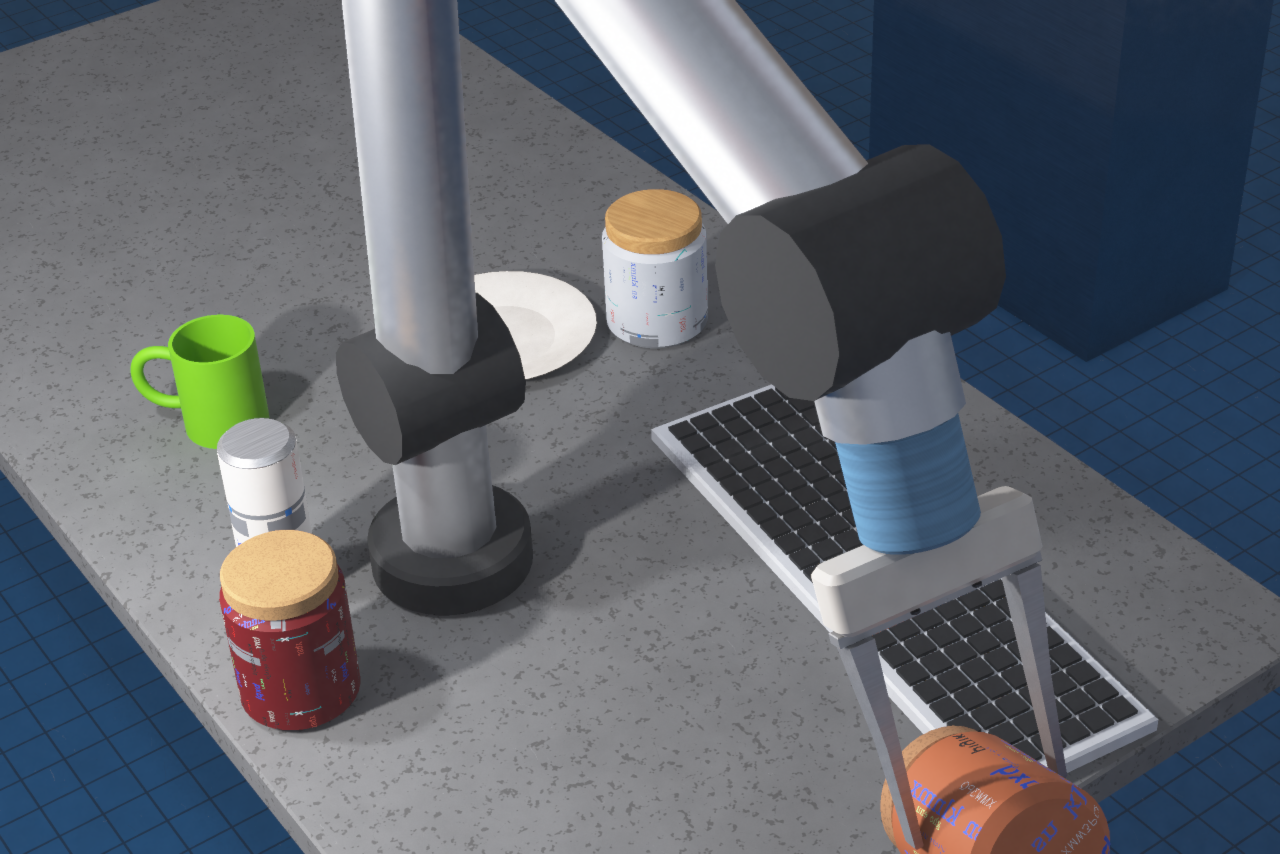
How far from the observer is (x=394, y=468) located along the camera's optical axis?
1.477 metres

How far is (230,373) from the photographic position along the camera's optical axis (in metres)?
1.627

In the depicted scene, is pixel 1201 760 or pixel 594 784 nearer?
pixel 594 784

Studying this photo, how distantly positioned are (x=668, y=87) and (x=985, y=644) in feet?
1.927

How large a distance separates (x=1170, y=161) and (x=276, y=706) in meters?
1.916

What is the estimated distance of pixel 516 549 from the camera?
4.954 feet

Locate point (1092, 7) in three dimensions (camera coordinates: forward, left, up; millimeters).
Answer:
(2797, -584, 541)

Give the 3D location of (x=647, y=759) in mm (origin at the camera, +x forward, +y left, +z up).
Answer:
(1395, -5, -214)

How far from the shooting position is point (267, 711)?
141.2 centimetres

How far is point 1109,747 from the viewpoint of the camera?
1379mm

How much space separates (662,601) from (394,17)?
0.478m

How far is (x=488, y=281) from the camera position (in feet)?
5.936

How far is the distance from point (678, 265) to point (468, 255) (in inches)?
14.03

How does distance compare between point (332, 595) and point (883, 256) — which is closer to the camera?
point (883, 256)

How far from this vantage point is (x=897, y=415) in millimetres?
956

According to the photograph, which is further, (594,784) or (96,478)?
(96,478)

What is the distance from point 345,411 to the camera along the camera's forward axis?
1698 millimetres
